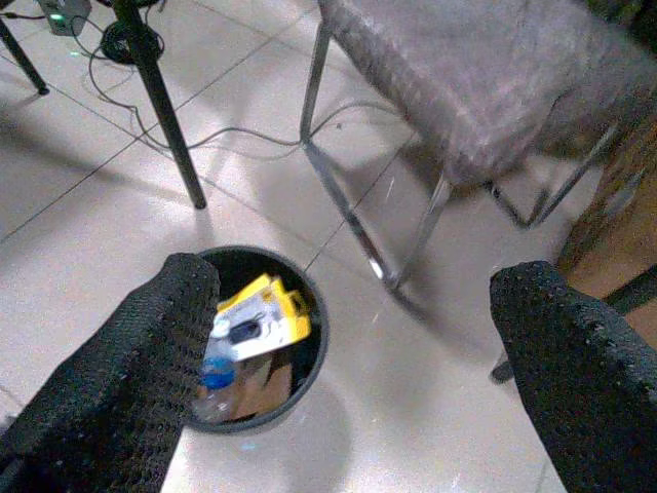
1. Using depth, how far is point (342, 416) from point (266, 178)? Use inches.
Measured point to point, point (342, 416) and point (266, 178) are 22.5 in apart.
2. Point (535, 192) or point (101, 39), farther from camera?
Of point (535, 192) and point (101, 39), the one farther from the camera is point (101, 39).
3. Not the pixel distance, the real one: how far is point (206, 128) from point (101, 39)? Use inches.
Point (206, 128) and point (101, 39) are 19.5 in apart.
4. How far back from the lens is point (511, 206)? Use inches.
The distance from the camera to point (511, 206) is 40.4 in.
